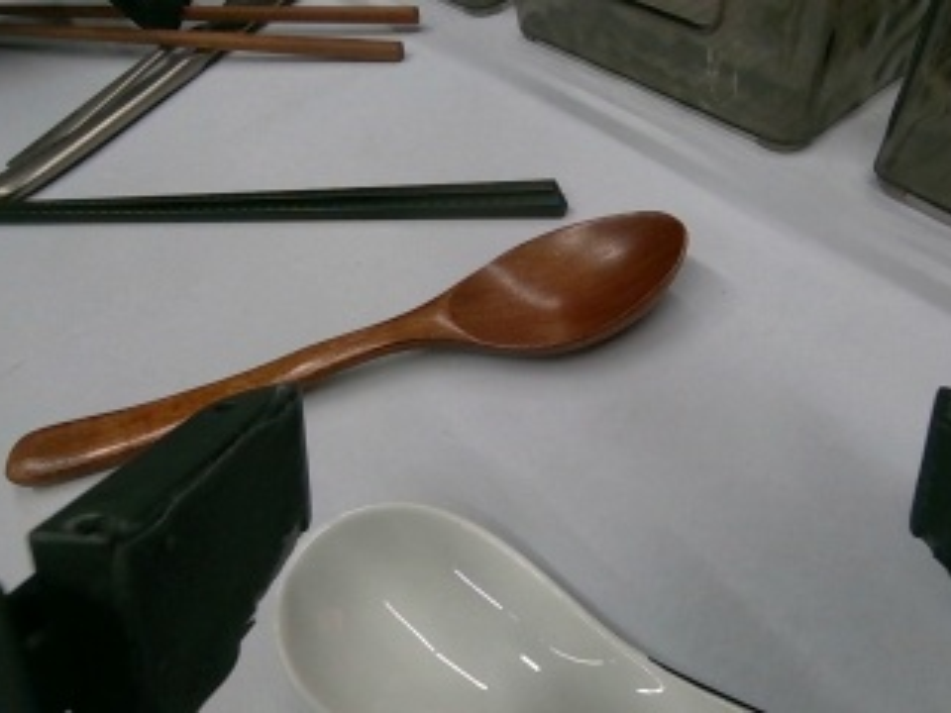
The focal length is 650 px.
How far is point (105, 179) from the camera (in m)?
0.26
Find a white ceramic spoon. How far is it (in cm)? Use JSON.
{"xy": [426, 625], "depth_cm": 12.0}
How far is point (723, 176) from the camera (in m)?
0.21
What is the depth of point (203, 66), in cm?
30.7
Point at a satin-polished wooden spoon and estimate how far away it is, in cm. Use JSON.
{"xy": [572, 286], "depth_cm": 16.9}
